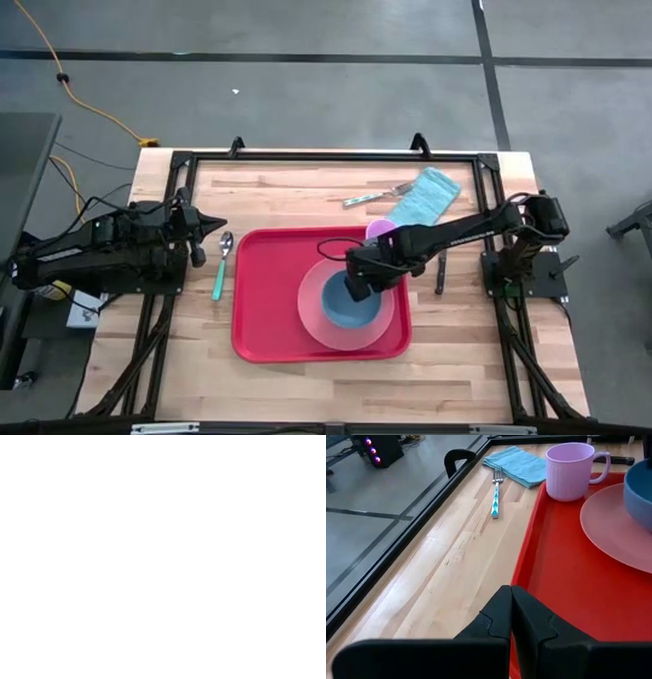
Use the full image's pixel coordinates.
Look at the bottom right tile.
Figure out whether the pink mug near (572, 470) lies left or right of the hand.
Right for the pink mug near (572, 470).
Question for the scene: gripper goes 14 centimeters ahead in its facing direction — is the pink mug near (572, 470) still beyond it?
Yes.
